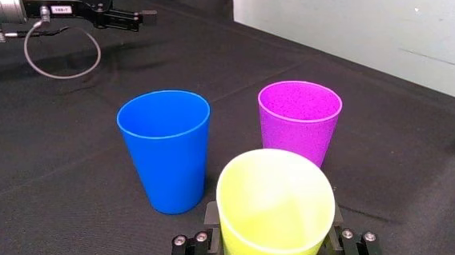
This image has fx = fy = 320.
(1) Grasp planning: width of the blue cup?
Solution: ~53 millimeters
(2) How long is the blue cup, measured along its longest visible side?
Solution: ~95 millimeters
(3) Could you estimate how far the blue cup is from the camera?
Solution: ~200 millimeters
